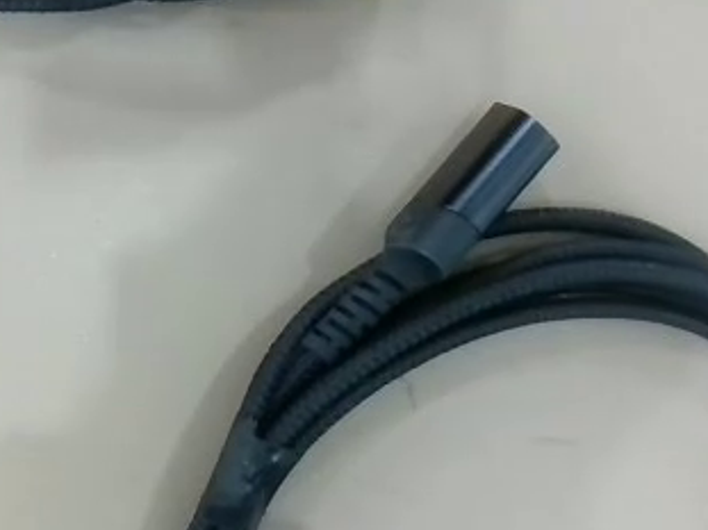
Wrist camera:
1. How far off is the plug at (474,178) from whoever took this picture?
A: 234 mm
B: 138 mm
B
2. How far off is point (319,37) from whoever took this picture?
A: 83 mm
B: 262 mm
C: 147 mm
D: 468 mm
C
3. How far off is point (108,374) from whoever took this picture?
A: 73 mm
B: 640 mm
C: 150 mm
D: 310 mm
C
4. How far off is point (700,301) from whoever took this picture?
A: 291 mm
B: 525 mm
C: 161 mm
C
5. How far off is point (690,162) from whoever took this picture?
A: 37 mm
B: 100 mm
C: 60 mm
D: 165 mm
D
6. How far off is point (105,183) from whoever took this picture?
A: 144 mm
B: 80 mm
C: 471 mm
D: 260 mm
A
